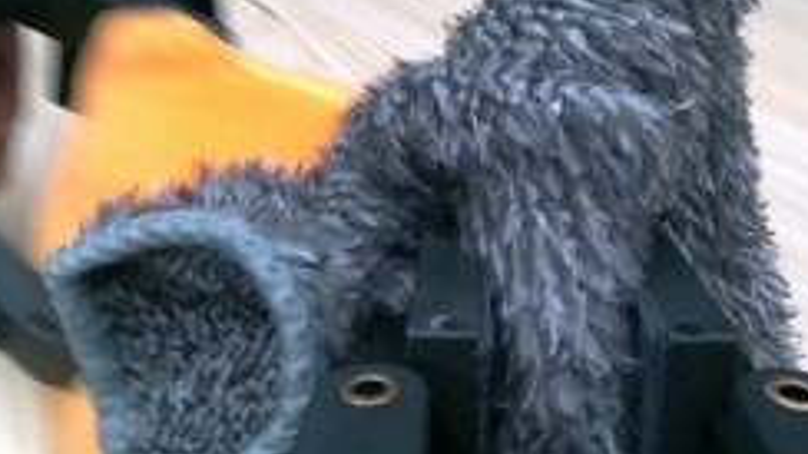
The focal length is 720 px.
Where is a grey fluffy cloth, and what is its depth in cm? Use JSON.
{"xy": [561, 137], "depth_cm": 8.1}
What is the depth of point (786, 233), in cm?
29.2
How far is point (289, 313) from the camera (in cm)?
8.9
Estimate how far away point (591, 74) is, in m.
0.085
